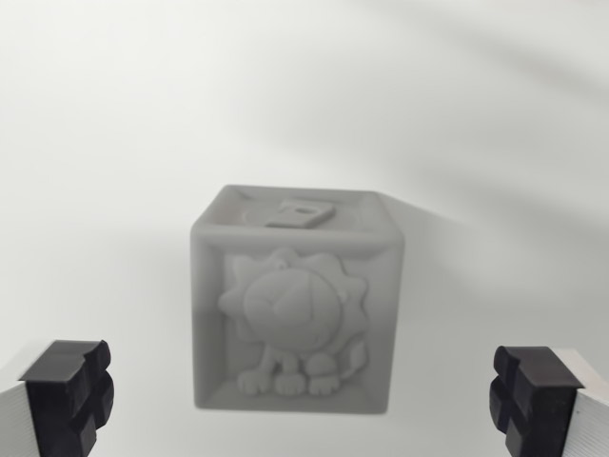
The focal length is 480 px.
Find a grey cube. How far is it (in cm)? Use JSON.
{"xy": [297, 267], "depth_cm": 12.4}
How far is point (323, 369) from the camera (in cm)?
13.1
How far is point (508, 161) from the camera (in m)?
0.17
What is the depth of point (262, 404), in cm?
13.4
